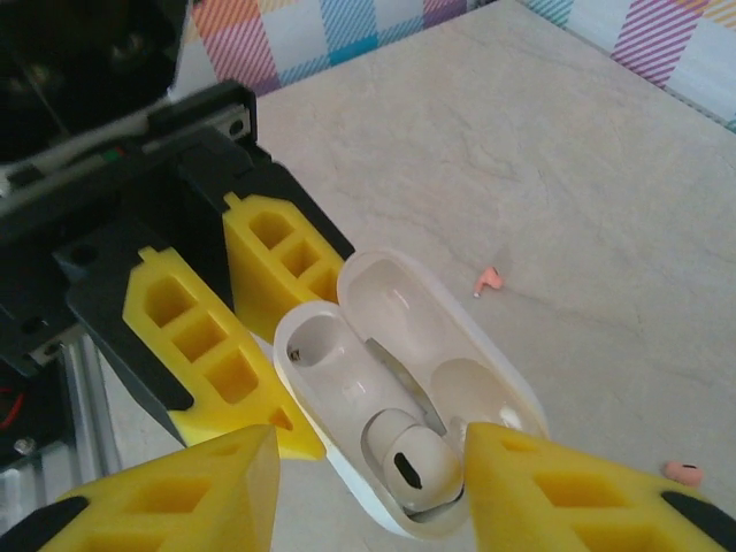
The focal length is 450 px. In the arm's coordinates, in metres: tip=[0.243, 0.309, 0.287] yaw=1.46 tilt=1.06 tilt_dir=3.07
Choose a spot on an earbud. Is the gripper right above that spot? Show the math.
Earbud: pixel (423, 467)
Spot straight below the gripper: (371, 454)
Error right in the picture ≈ 0.012 m
Error up in the picture ≈ -0.005 m
Picture right, in the arm's axes = (cos(yaw), sin(yaw)) = (cos(1.46), sin(1.46)) = (0.111, 0.994)
Picture up, in the arm's axes = (-sin(yaw), cos(yaw)) = (-0.994, 0.111)
Move = error right × picture right + error up × picture up = 0.012 × (0.111, 0.994) + (-0.005) × (-0.994, 0.111) = (0.006, 0.011) m
New position = tip + move = (0.243, 0.309) + (0.006, 0.011) = (0.249, 0.320) m
Length of the move = √(0.006² + 0.011²) = 0.013 m
Lined up (within 0.02 m)? 0.013 < 0.02, so yes
